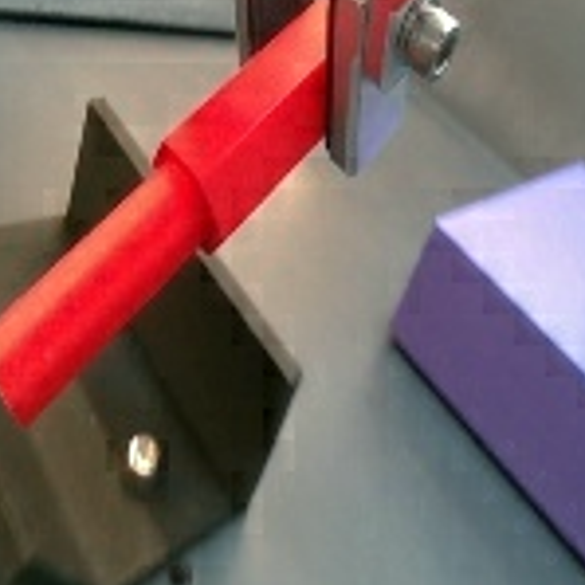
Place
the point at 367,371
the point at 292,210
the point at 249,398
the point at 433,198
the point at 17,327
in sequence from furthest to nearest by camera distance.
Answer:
the point at 433,198 > the point at 292,210 > the point at 367,371 > the point at 249,398 > the point at 17,327

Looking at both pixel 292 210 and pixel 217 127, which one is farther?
pixel 292 210

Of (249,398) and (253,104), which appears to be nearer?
(253,104)

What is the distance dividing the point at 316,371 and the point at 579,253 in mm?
159

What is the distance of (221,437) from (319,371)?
0.251ft

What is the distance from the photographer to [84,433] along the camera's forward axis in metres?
0.19

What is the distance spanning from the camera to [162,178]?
0.390 feet

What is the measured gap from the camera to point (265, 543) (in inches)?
7.98

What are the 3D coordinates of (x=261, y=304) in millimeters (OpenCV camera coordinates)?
(-14, 4, 279)

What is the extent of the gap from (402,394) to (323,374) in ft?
0.13

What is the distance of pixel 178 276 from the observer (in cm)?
20.4

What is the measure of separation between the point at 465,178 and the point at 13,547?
0.42m

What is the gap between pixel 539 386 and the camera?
0.26 m

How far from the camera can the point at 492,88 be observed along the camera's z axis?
21.83 inches

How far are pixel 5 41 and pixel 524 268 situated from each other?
0.29m

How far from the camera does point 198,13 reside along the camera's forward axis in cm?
44.4

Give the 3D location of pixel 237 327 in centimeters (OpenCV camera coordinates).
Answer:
(-1.7, 0.8, 18.9)

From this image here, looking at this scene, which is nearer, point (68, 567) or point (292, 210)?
point (68, 567)

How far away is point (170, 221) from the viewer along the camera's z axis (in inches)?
4.62

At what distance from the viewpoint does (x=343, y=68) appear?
120mm

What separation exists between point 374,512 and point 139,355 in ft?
0.32

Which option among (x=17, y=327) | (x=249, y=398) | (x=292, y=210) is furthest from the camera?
(x=292, y=210)

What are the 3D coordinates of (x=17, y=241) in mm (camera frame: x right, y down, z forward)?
(-104, -14, 228)
